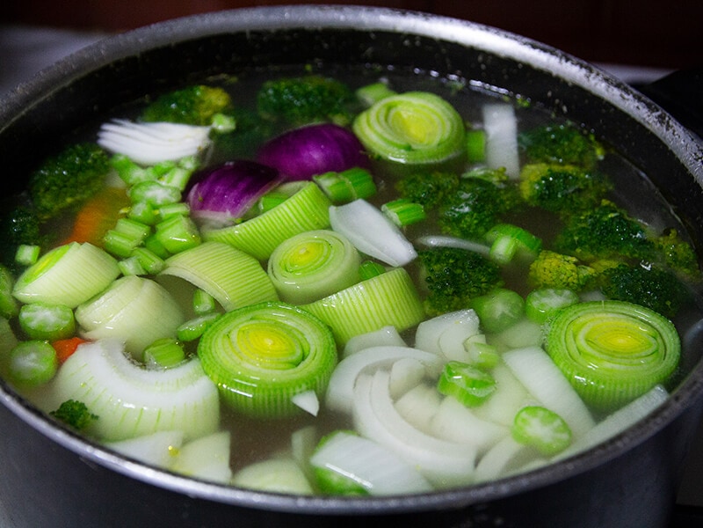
Which of the broccoli floret near (605, 236) and the white vegetable piece near (409, 436) is at the greater distance from the camera?

the broccoli floret

How long is the sliced onion near (153, 140) in reality? Roughly is fine.

48mm

How much distance separates the camera from the purple onion near (314, 151)? Roughly is fine.

550mm

